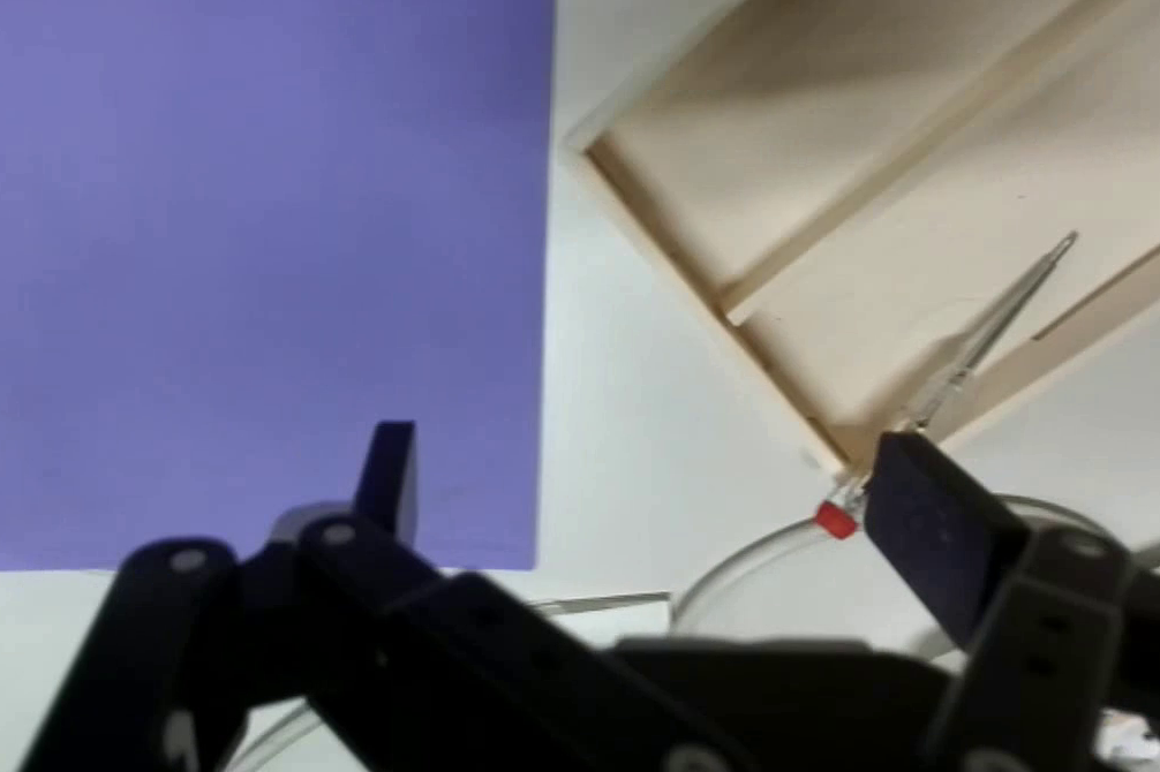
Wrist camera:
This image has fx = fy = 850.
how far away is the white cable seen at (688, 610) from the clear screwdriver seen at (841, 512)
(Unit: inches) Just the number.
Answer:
3.5
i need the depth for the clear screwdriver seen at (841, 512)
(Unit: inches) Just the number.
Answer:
12.3
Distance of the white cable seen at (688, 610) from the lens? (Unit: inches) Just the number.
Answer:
14.6
